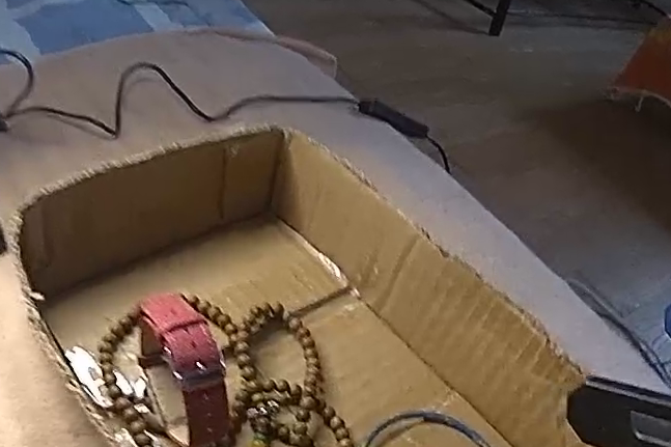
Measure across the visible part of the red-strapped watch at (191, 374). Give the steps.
True span ≈ 6.3 cm
Edges: (148, 299), (226, 435)
Span in the image = √((226 − 148)² + (435 − 299)²) = 157 px
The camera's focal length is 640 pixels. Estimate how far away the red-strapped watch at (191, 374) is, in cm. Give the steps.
Depth = focal length × true span ÷ span in the image = 640 × 6.3 ÷ 157 = 25.7 cm
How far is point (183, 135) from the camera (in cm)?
44.3
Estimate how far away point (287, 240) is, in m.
0.37
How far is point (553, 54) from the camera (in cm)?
162.1
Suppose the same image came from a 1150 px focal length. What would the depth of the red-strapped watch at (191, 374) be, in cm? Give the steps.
Depth = focal length × true span ÷ span in the image = 1150 × 6.3 ÷ 157 = 46.1 cm
